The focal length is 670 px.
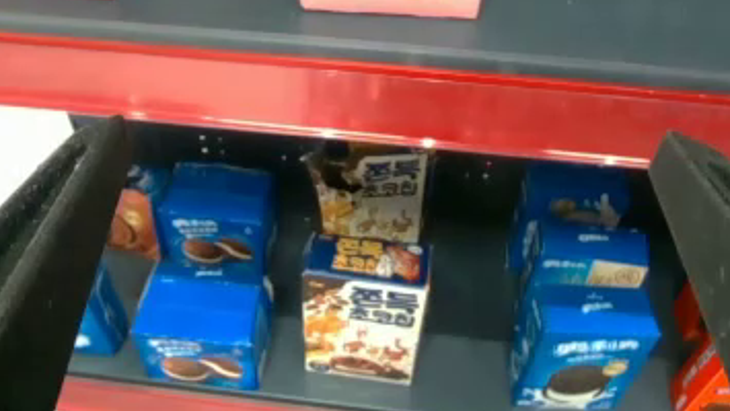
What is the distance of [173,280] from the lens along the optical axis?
63.4 centimetres

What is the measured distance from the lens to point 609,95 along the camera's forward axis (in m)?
0.315

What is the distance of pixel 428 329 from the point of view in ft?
2.309

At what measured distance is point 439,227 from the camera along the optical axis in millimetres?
780

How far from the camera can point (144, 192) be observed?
2.233ft

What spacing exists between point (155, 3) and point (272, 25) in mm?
68

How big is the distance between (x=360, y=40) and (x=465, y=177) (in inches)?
18.97

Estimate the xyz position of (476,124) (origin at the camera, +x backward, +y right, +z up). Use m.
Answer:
(-0.330, 0.054, 0.040)

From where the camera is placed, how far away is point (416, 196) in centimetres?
67.9

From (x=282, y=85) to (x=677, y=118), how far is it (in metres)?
0.186

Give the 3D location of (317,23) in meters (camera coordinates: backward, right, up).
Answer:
(-0.348, -0.025, 0.095)

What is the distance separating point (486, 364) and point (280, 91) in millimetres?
446

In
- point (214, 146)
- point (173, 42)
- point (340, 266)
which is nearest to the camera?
point (173, 42)

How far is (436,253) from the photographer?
29.94 inches

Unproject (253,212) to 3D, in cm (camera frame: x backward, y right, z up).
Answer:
(-67.5, -11.2, -0.7)

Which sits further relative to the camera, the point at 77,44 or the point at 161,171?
the point at 161,171

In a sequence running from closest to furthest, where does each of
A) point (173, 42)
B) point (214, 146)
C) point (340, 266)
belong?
point (173, 42), point (340, 266), point (214, 146)

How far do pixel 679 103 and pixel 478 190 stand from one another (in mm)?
498

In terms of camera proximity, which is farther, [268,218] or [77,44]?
[268,218]

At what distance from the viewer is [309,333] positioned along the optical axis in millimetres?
623

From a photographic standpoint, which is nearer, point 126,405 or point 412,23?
point 412,23

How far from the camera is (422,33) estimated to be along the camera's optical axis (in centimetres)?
34.0

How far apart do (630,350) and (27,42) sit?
1.685 feet
